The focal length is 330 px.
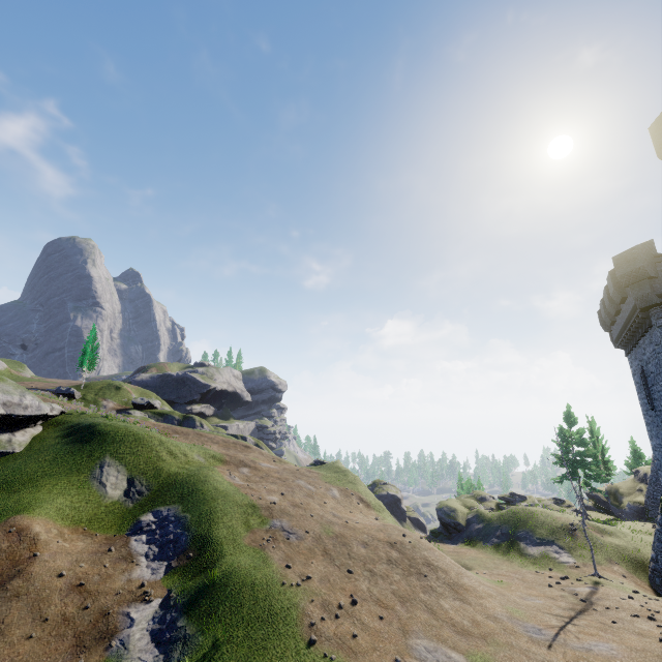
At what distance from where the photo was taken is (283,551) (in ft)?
56.5

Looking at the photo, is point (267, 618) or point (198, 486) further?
point (198, 486)

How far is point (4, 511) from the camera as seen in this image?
58.3 feet

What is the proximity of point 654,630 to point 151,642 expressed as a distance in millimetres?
20483

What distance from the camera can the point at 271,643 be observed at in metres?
12.0

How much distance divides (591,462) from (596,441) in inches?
412

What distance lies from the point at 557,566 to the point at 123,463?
102ft

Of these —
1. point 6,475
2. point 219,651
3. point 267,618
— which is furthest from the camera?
point 6,475

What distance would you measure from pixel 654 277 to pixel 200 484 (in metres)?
29.6

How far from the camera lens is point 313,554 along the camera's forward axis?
687 inches

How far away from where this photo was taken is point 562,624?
1451cm

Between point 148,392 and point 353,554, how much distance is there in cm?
5380

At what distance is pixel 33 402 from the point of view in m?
26.5

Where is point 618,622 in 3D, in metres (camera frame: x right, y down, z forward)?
(12.83, 13.02, 14.80)

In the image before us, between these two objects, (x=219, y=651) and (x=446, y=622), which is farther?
(x=446, y=622)

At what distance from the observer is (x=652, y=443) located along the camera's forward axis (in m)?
22.1

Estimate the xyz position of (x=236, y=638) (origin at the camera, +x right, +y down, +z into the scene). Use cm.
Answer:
(-349, 1135, 1220)

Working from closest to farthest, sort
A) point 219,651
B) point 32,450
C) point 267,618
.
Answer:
point 219,651 → point 267,618 → point 32,450

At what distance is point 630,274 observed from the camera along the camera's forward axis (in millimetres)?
17438

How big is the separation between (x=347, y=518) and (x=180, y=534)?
1022cm

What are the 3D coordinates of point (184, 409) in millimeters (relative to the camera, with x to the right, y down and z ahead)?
(-28383, 15144, 64188)

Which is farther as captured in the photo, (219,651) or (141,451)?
(141,451)

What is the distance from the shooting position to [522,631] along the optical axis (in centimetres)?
1369
